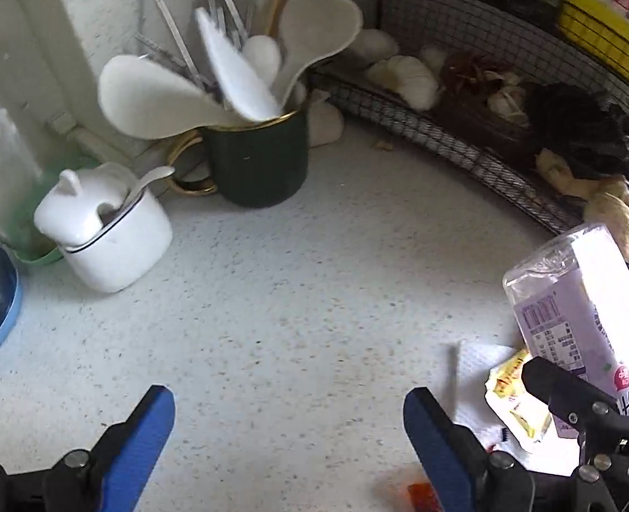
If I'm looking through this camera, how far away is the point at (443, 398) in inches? 7.8 inches
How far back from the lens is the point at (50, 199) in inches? 6.9 inches
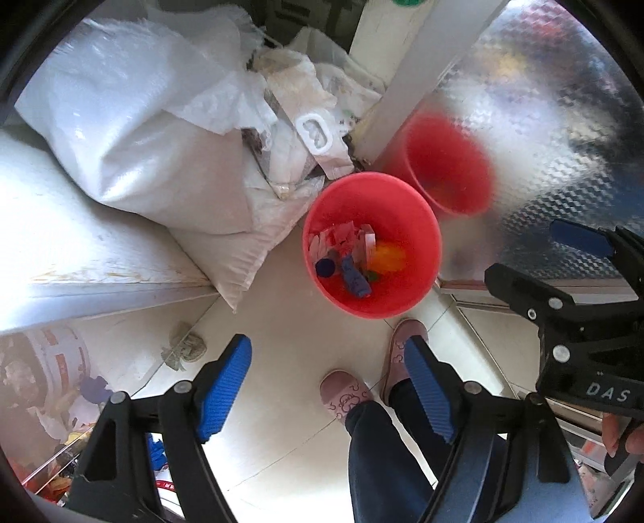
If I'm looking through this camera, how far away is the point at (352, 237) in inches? 23.2 inches
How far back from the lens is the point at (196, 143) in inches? 7.1 inches
